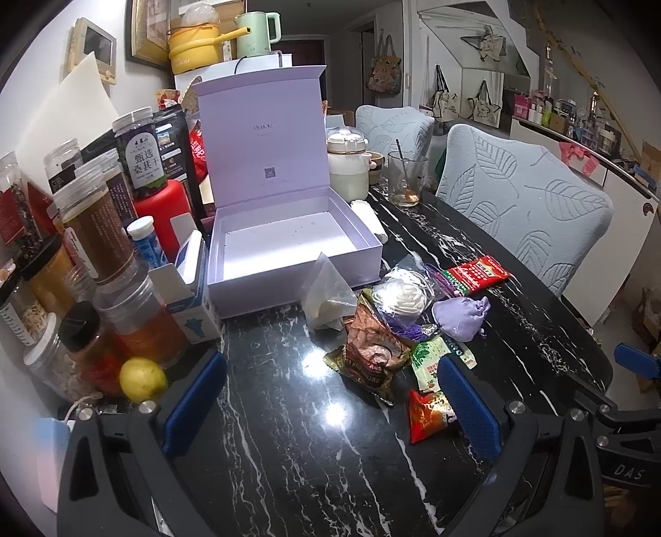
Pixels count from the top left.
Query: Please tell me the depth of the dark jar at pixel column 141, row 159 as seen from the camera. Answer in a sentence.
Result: Its depth is about 8.7 inches.
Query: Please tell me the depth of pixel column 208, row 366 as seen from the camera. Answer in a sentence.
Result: Its depth is about 3.6 inches.
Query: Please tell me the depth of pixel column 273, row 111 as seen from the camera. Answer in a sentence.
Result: Its depth is about 14.6 inches.
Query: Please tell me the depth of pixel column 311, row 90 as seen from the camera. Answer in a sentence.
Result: Its depth is about 14.5 inches.
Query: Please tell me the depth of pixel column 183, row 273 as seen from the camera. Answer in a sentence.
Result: Its depth is about 9.2 inches.
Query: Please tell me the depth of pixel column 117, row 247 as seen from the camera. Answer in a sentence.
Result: Its depth is about 6.9 inches.
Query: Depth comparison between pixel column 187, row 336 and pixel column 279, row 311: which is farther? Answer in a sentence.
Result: That would be pixel column 279, row 311.
